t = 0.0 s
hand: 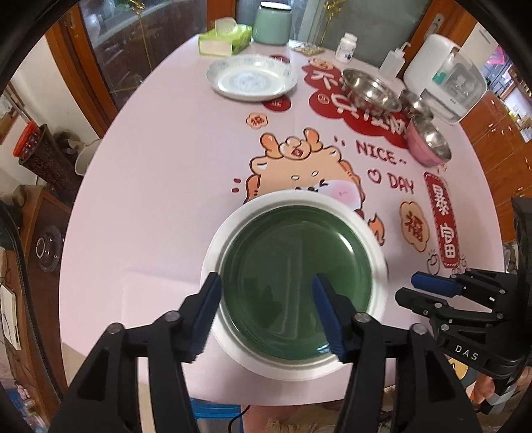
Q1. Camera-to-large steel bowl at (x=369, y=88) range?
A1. About 35.9 cm.

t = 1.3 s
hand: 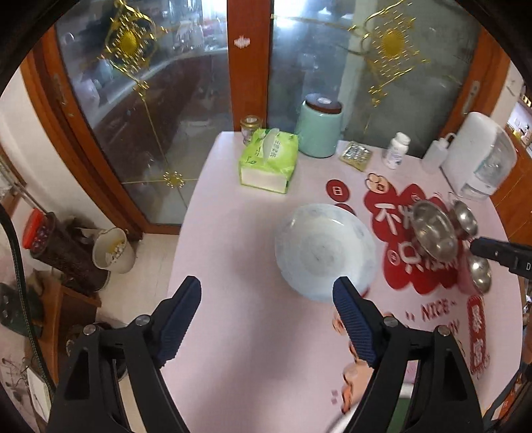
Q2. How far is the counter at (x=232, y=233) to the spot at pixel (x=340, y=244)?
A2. About 19.6 cm.

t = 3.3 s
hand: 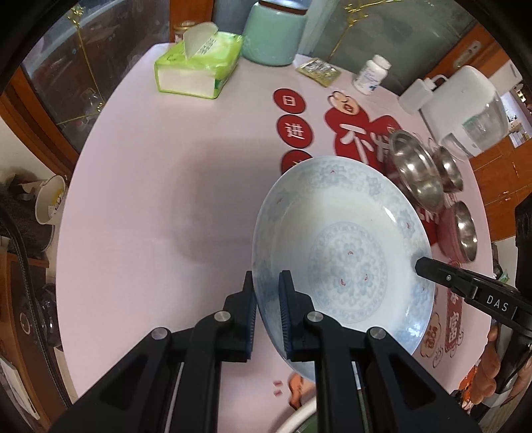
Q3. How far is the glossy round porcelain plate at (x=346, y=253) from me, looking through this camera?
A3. About 15.5 cm.

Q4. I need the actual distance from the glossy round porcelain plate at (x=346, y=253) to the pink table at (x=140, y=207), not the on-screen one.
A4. About 20.9 cm.

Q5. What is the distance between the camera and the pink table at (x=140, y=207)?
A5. About 19.2 cm.

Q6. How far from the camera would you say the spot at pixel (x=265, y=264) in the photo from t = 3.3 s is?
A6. About 12.5 cm.

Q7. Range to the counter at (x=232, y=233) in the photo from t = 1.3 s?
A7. About 36.3 cm.

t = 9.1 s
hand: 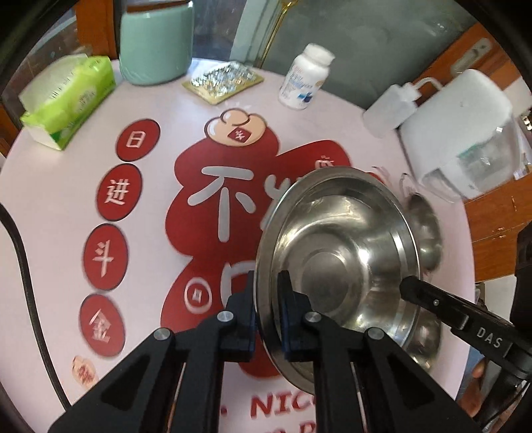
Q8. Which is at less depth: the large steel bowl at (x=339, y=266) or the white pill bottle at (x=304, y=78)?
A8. The large steel bowl.

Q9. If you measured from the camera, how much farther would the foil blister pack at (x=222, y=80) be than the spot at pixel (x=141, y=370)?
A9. About 19.1 cm.

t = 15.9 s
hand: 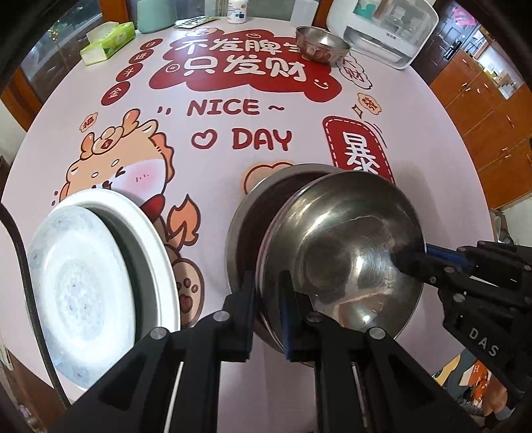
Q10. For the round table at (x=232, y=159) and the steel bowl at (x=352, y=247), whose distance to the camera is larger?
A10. The round table.

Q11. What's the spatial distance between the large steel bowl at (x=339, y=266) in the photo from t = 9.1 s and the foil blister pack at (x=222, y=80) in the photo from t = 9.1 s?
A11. About 28.6 cm.

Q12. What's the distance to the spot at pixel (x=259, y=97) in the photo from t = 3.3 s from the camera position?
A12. About 26.7 cm.

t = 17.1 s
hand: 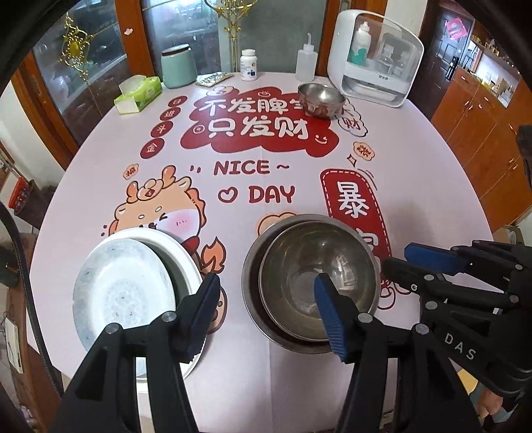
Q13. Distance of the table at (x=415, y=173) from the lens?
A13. About 35.0 cm.

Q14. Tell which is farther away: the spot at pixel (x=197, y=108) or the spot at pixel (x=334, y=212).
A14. The spot at pixel (x=197, y=108).

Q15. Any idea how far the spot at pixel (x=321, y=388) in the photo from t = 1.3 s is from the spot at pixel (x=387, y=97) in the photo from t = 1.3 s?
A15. About 67.6 cm.

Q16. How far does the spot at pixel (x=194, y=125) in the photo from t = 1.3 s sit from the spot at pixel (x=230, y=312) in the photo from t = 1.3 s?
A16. About 54.3 cm.

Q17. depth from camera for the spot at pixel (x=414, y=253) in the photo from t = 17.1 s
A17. About 13.8 cm.

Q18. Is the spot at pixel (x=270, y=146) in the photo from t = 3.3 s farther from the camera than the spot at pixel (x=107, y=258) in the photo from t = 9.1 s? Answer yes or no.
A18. Yes.

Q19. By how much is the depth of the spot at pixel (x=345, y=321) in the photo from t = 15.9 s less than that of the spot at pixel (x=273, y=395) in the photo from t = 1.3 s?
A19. 9.9 cm.

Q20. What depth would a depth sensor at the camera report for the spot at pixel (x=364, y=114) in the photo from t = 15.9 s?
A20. About 26.5 cm.

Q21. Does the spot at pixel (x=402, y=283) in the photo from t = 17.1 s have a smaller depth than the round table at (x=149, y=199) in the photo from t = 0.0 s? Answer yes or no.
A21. Yes.

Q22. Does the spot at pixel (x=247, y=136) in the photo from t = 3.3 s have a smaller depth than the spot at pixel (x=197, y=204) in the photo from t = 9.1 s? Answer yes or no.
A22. No.

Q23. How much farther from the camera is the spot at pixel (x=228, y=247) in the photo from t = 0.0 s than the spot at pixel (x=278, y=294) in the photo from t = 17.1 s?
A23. 3.8 cm.

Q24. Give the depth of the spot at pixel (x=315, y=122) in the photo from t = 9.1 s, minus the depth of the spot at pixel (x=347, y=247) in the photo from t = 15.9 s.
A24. 13.9 cm.

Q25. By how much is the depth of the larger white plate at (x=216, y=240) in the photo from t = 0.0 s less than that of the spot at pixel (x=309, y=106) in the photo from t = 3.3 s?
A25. 7.1 cm.

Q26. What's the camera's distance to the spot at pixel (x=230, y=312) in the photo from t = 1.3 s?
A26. About 29.3 cm.

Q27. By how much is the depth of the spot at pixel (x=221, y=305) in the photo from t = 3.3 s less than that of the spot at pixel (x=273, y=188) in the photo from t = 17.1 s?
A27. 12.1 cm.

